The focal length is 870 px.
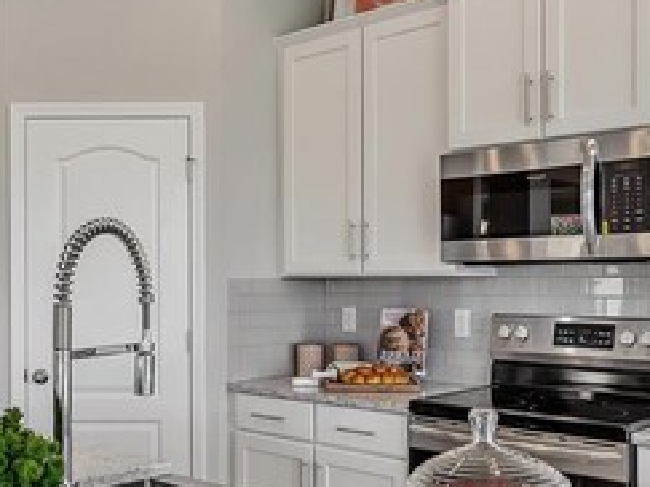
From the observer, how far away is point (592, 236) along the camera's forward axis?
9.42 feet

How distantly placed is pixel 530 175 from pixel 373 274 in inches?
32.7

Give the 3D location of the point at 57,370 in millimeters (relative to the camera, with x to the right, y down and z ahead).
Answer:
(-445, 211, 1397)

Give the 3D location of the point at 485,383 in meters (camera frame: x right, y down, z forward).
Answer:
(0.65, 0.58, 3.55)

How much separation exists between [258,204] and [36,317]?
109cm

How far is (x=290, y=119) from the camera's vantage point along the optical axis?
12.9 feet

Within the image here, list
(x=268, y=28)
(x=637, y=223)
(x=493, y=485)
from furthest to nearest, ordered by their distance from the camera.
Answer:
(x=268, y=28) → (x=637, y=223) → (x=493, y=485)

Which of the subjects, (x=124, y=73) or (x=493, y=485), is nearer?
(x=493, y=485)

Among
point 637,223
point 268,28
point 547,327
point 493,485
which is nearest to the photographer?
point 493,485

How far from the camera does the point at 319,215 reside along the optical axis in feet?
12.5

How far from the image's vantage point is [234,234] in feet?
12.4

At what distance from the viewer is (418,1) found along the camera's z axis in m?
3.52

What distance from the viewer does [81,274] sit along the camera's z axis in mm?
3614

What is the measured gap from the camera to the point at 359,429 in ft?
10.5

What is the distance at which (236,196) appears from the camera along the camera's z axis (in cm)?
380

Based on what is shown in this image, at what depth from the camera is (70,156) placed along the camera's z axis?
3676 mm

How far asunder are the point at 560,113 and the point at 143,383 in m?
1.96

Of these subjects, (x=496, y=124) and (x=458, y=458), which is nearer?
(x=458, y=458)

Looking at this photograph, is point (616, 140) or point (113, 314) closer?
point (616, 140)

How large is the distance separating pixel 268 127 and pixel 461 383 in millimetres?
1420

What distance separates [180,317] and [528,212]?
4.88 ft

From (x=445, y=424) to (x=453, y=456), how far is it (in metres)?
1.82

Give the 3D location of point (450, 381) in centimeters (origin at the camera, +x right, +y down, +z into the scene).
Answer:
(53, 59, 367)
